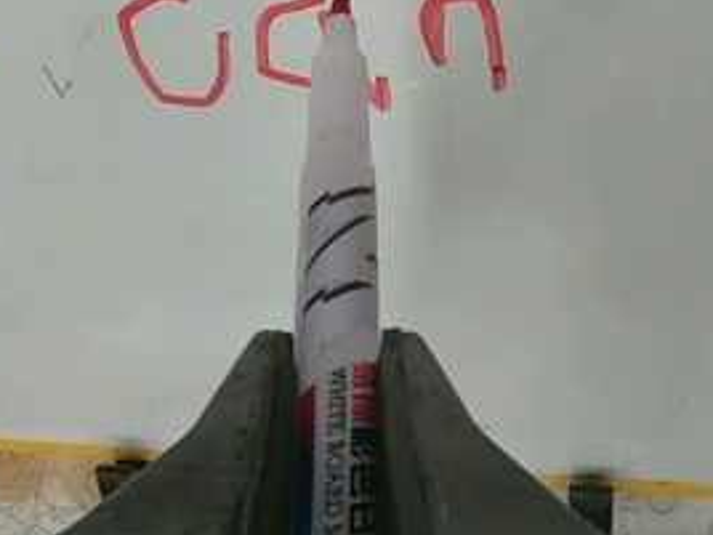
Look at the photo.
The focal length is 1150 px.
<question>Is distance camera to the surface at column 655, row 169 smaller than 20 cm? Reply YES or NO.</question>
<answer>NO.</answer>
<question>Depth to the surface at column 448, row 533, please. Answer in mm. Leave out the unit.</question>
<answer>84</answer>
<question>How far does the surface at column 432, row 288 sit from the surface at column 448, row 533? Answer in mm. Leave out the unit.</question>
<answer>220</answer>
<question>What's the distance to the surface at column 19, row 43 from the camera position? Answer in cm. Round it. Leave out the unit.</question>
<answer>27</answer>
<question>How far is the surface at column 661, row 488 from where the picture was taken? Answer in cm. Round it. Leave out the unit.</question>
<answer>35</answer>
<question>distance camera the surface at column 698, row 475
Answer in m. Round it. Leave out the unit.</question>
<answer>0.34</answer>
